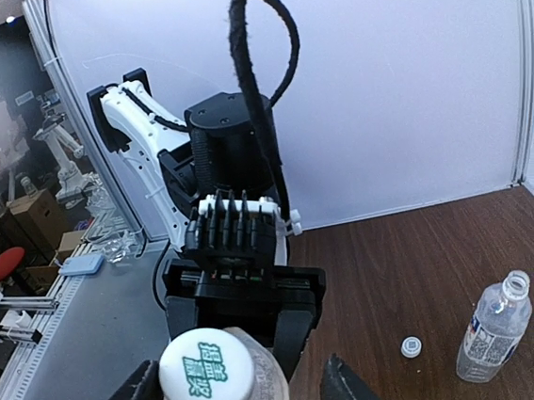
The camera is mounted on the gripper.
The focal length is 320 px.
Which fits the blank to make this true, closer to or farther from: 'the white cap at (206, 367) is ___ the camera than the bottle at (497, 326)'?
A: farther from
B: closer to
B
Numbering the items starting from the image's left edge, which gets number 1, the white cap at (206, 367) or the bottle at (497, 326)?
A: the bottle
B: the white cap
B
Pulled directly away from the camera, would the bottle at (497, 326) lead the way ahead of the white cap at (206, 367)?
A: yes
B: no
A
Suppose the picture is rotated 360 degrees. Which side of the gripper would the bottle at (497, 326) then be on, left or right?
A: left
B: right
B
